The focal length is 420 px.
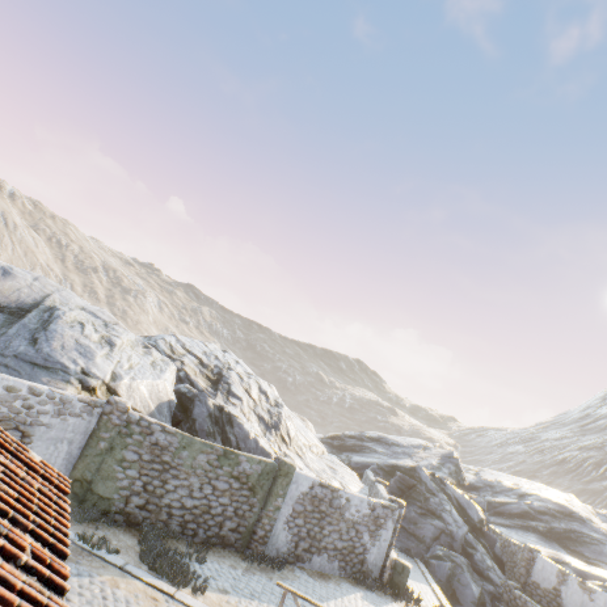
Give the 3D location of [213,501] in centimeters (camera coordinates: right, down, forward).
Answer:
(-300, 653, 1420)

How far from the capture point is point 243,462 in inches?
579

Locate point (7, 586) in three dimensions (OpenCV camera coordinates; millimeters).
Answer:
(-2070, 1972, 3011)

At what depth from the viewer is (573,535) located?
3185 cm

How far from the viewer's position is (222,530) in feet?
47.1

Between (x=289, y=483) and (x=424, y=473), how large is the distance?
1582 centimetres

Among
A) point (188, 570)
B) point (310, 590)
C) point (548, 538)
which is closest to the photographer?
point (188, 570)

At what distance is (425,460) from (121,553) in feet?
88.2

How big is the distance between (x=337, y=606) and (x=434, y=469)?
2037 centimetres

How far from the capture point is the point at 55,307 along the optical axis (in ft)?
53.1

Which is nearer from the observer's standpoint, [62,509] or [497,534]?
[62,509]

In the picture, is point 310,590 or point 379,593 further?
point 379,593

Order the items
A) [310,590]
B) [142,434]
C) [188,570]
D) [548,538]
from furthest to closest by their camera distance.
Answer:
[548,538], [310,590], [142,434], [188,570]

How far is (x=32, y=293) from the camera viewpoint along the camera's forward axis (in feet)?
55.4

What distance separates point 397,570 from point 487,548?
37.9 ft

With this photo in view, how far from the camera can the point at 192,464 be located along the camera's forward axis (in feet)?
45.5

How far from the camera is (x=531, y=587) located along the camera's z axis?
2284 cm

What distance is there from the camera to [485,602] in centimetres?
2268

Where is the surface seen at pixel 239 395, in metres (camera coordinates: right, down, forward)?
(-3.48, 4.93, 22.89)

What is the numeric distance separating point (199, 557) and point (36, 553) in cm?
1048

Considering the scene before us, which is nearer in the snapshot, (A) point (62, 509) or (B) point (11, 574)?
(B) point (11, 574)

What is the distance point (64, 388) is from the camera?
12.6 metres

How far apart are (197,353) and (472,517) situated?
19.6 metres
